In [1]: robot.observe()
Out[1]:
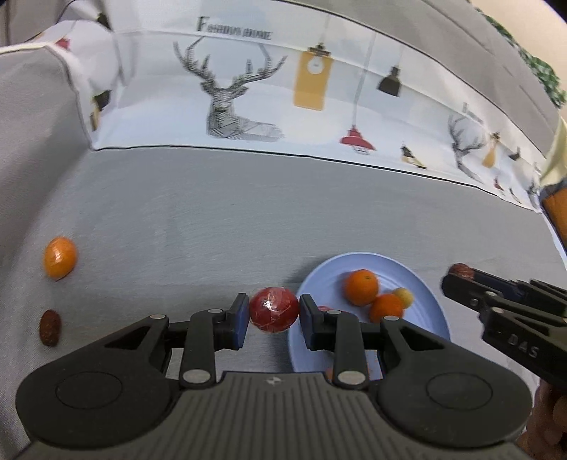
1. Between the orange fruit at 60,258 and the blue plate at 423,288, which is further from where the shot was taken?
The blue plate
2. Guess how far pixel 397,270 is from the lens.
28.3 cm
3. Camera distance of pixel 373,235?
33.2 cm
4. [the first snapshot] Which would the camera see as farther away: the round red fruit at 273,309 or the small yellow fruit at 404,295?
The small yellow fruit
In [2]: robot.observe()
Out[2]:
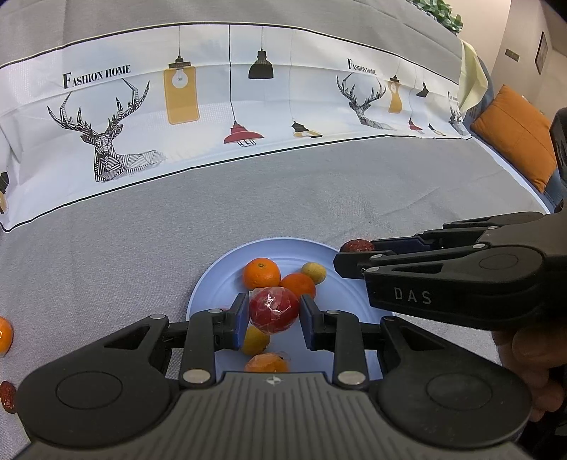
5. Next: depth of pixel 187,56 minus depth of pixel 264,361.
18.5 cm
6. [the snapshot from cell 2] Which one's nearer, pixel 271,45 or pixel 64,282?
Pixel 64,282
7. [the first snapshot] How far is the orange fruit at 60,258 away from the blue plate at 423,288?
38.4 cm
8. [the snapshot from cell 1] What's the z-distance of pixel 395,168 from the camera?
44.9 cm
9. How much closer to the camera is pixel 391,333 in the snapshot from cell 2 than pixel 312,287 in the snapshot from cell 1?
16.8 cm
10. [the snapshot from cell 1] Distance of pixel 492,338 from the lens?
9.9 cm
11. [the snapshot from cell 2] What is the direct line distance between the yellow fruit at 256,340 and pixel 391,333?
14.8 cm
